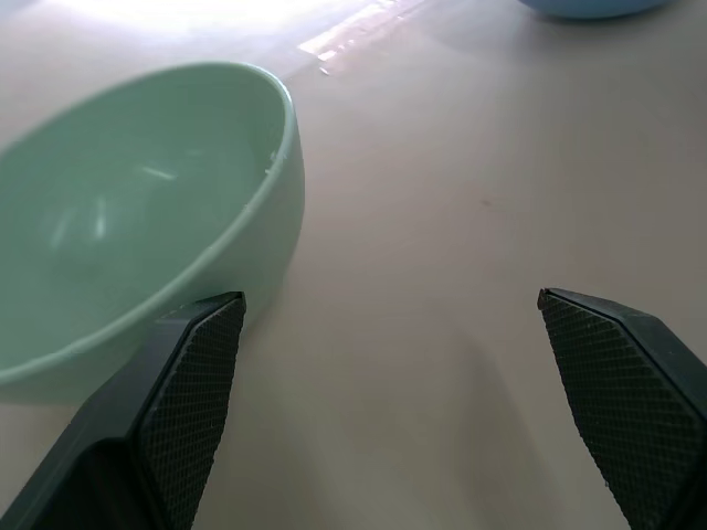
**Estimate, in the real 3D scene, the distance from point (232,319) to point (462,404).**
6.8 centimetres or so.

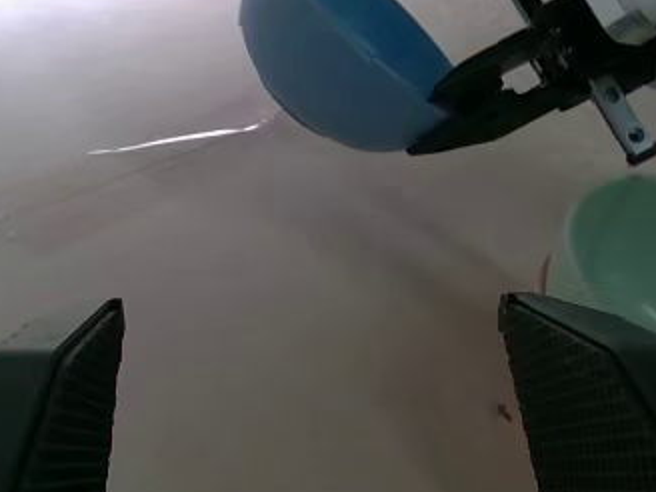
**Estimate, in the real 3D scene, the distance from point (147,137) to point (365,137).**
13.1 centimetres or so.

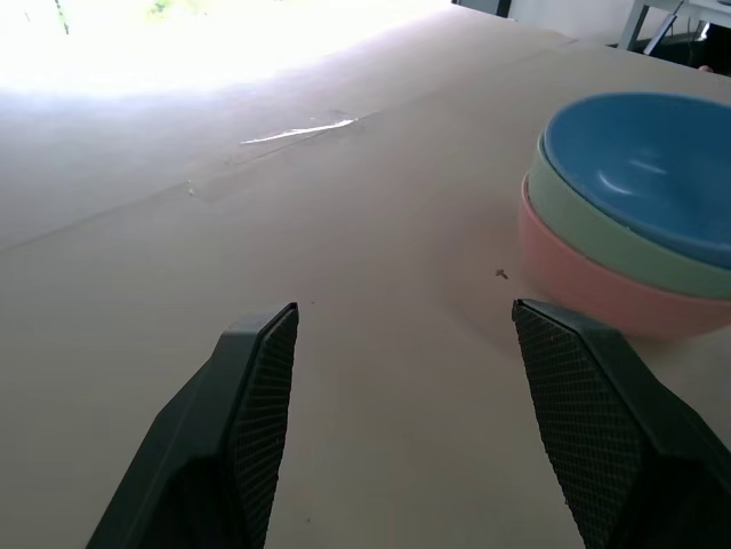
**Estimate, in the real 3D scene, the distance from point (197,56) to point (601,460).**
60.6 centimetres or so.

